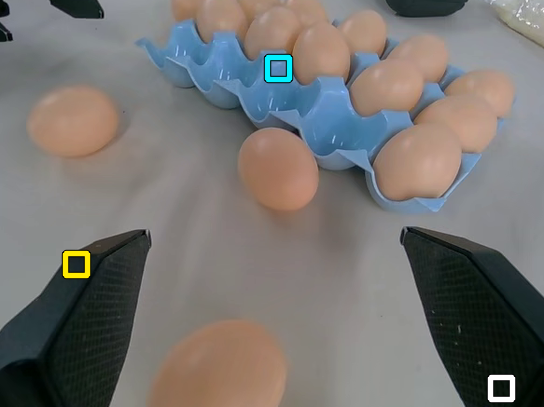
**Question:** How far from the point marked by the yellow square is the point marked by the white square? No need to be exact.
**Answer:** Going straight from the point marked by the white square to the point marked by the yellow square covers 0.08 meters.

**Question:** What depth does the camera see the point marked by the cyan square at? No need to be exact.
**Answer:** The z-distance from the camera to the point marked by the cyan square is 0.26 meters.

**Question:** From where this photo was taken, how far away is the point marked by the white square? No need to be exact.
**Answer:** The point marked by the white square appears at a camera distance of 0.06 meters.

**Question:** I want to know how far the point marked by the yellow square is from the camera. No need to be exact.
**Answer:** The distance between the lens and the point marked by the yellow square is 0.07 meters.

